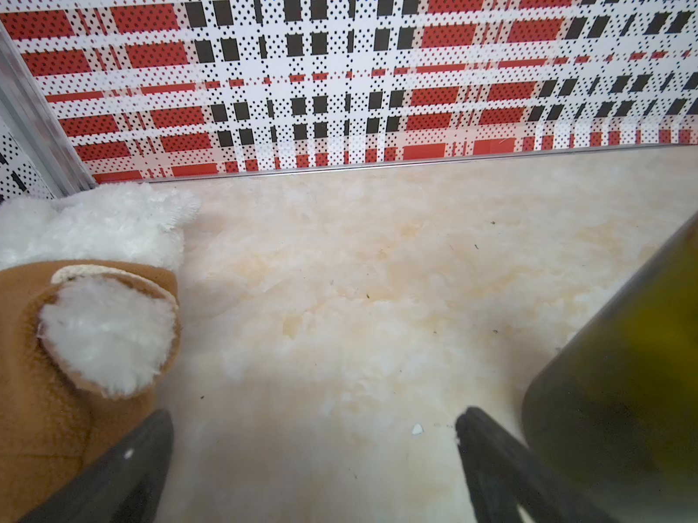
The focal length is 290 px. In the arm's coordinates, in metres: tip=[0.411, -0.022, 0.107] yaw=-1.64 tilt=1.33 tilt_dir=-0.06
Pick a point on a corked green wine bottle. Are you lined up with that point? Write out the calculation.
Corked green wine bottle: at (638, 361)
Where the gripper would land if it went straight down: (324, 504)
Error right in the picture: about 0.126 m
Error up in the picture: about 0.023 m
Picture right, in the arm's axes = (cos(yaw), sin(yaw)) = (cos(-1.64), sin(-1.64)) = (-0.069, -0.998)
Picture up, in the arm's axes = (-sin(yaw), cos(yaw)) = (0.998, -0.069)
Move = error right * picture right + error up * picture up = 0.126 * (-0.069, -0.998) + 0.023 * (0.998, -0.069) = (0.014, -0.127) m
Goal = tip + move = (0.411, -0.022) + (0.014, -0.127) = (0.425, -0.149) m
Distance to move = sqrt(0.014^2 + (-0.127)^2) = 0.128 m
Lined up (within 0.02 m)? 0.128 >= 0.02, so no
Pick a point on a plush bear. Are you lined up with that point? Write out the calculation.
Plush bear: at (28, 340)
Where the gripper would land if it went straight down: (324, 504)
Error right in the picture: about -0.115 m
Error up in the picture: about 0.030 m
Picture right, in the arm's axes = (cos(yaw), sin(yaw)) = (cos(-1.64), sin(-1.64)) = (-0.069, -0.998)
Picture up, in the arm's axes = (-sin(yaw), cos(yaw)) = (0.998, -0.069)
Move = error right * picture right + error up * picture up = -0.115 * (-0.069, -0.998) + 0.030 * (0.998, -0.069) = (0.038, 0.113) m
Goal = tip + move = (0.411, -0.022) + (0.038, 0.113) = (0.449, 0.091) m
Distance to move = sqrt(0.038^2 + 0.113^2) = 0.119 m
Lined up (within 0.02 m)? 0.119 >= 0.02, so no
